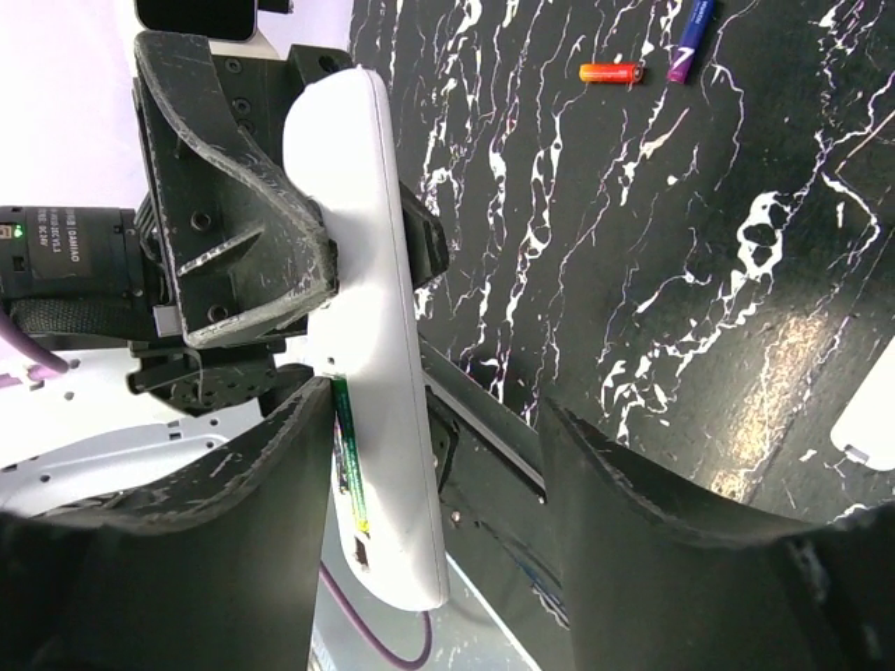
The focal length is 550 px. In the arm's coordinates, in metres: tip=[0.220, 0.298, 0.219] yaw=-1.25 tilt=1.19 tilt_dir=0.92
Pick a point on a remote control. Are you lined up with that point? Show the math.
Remote control: pixel (367, 252)
Spot straight below the gripper: (446, 412)
Offset right in the picture: about 0.007 m, ignoring height (the point only appears left of the landing spot because of the viewpoint)
Offset up in the picture: about 0.040 m
Picture right, in the arm's axes = (cos(yaw), sin(yaw)) = (cos(-1.25), sin(-1.25)) = (0.315, -0.949)
Picture up, in the arm's axes = (-sin(yaw), cos(yaw)) = (0.949, 0.315)
Move = offset right * picture right + offset up * picture up = 0.007 * (0.315, -0.949) + 0.040 * (0.949, 0.315) = (0.040, 0.006) m
New position = tip + move = (0.220, 0.298) + (0.040, 0.006) = (0.260, 0.304) m
Length of the move = sqrt(0.040^2 + 0.006^2) = 0.040 m
Lined up (within 0.02 m)? 0.040 >= 0.02, so no
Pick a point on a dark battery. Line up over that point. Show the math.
Dark battery: pixel (688, 23)
Spot straight below the gripper: (446, 412)
Offset right in the picture: about -0.042 m, ignoring height (the point only appears right of the landing spot because of the viewpoint)
Offset up in the picture: about 0.193 m
Picture right, in the arm's axes = (cos(yaw), sin(yaw)) = (cos(-1.25), sin(-1.25)) = (0.315, -0.949)
Picture up, in the arm's axes = (-sin(yaw), cos(yaw)) = (0.949, 0.315)
Move = offset right * picture right + offset up * picture up = -0.042 * (0.315, -0.949) + 0.193 * (0.949, 0.315) = (0.170, 0.101) m
New position = tip + move = (0.220, 0.298) + (0.170, 0.101) = (0.390, 0.399) m
Length of the move = sqrt(0.170^2 + 0.101^2) = 0.198 m
Lined up before moving (within 0.02 m)? 0.198 >= 0.02, so no
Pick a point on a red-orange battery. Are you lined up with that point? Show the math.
Red-orange battery: pixel (611, 73)
Spot straight below the gripper: (446, 412)
Offset right in the picture: about -0.091 m, ignoring height (the point only appears right of the landing spot because of the viewpoint)
Offset up in the picture: about 0.185 m
Picture right, in the arm's axes = (cos(yaw), sin(yaw)) = (cos(-1.25), sin(-1.25)) = (0.315, -0.949)
Picture up, in the arm's axes = (-sin(yaw), cos(yaw)) = (0.949, 0.315)
Move = offset right * picture right + offset up * picture up = -0.091 * (0.315, -0.949) + 0.185 * (0.949, 0.315) = (0.147, 0.145) m
New position = tip + move = (0.220, 0.298) + (0.147, 0.145) = (0.367, 0.443) m
Length of the move = sqrt(0.147^2 + 0.145^2) = 0.206 m
Lined up (within 0.02 m)? 0.206 >= 0.02, so no
